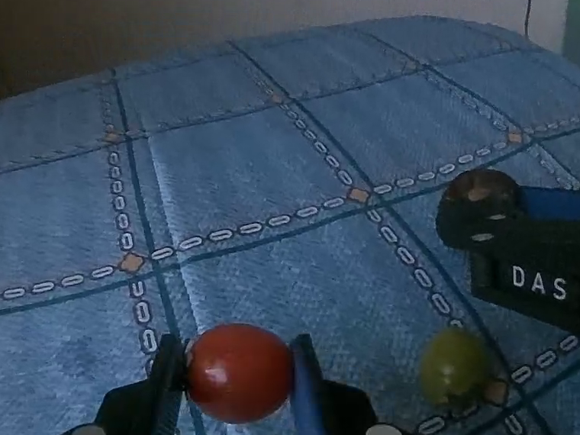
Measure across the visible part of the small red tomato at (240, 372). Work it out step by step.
True size ≈ 2.5 cm
Edges: (240, 323), (240, 423)
Size in the image = 423 - 323 = 100 px
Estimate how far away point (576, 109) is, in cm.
29.4
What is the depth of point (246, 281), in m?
0.217
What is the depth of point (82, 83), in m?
0.426
